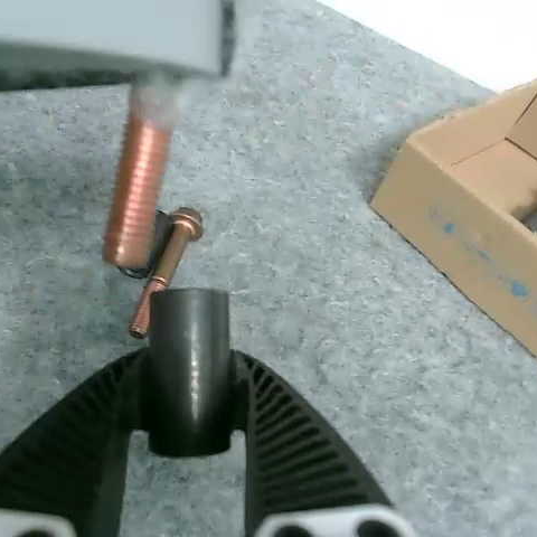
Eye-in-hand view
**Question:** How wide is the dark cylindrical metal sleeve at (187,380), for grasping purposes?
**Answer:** 2.0cm

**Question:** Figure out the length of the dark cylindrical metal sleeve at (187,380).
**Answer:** 3.6cm

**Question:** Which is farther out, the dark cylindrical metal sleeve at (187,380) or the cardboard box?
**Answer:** the cardboard box

